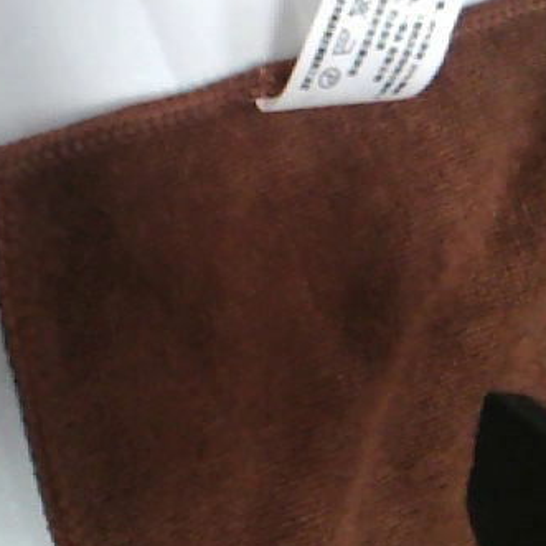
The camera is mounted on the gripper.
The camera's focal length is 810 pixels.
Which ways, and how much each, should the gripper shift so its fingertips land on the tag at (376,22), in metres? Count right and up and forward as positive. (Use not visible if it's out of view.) 0.031, 0.059, 0.031
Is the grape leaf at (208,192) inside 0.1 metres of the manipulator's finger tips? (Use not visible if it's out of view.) not visible
